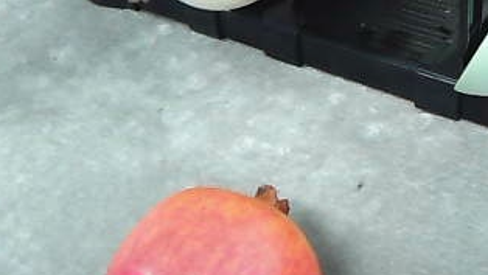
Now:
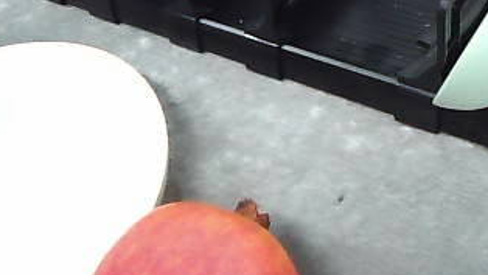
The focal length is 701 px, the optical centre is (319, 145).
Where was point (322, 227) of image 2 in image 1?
[342, 213]
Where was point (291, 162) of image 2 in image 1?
[310, 148]
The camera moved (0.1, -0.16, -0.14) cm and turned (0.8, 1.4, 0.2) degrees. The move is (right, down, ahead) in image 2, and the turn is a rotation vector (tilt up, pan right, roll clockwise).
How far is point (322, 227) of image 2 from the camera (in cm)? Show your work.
Match in image 1: (342, 213)
Lens distortion: small
With the camera's turn undone = (342, 213) rotated by (-0.8, -1.4, -0.2) degrees = (325, 223)
Disparity in y = 223 - 227 = -4 px, too small to triangulate
Estimated depth: about 31.5 cm
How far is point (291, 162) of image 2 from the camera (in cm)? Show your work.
Match in image 1: (310, 148)
Lens distortion: small
With the camera's turn undone = (310, 148) rotated by (-0.8, -1.4, -0.2) degrees = (293, 158)
Disparity in y = 158 - 162 = -4 px, too small to triangulate
Estimated depth: about 34.1 cm
